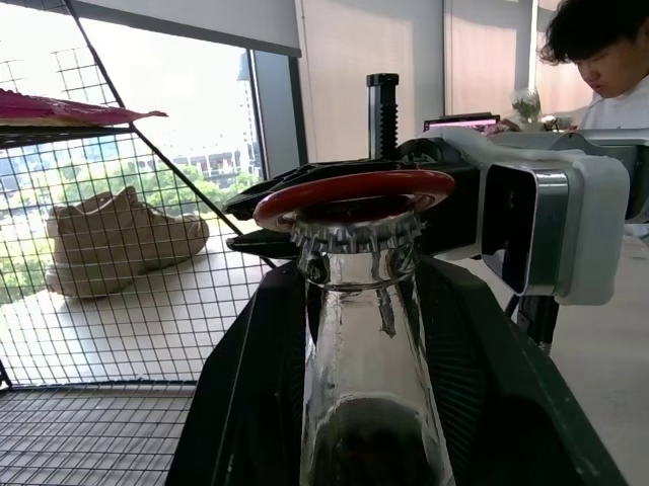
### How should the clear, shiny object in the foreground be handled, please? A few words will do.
Gently, keeping it upright

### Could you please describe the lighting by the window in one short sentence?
Strong daylight makes the view outside the window look overexposed.

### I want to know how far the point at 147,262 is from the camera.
It's about 58.8 centimetres away.

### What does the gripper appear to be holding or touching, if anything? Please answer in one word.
Bottle

